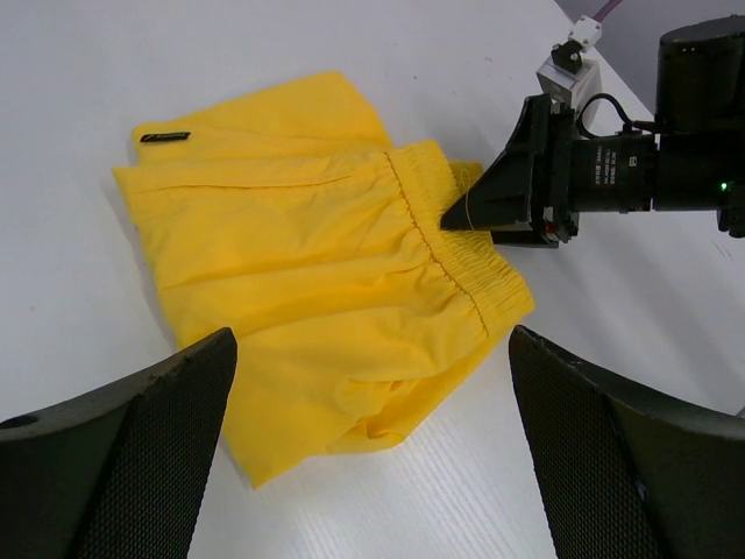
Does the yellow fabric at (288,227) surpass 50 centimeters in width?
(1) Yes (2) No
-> 2
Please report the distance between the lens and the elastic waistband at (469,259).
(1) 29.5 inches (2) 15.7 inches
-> 2
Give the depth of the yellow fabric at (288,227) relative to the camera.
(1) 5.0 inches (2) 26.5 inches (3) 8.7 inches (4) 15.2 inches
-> 4
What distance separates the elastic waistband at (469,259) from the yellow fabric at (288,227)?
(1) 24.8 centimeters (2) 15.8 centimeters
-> 2
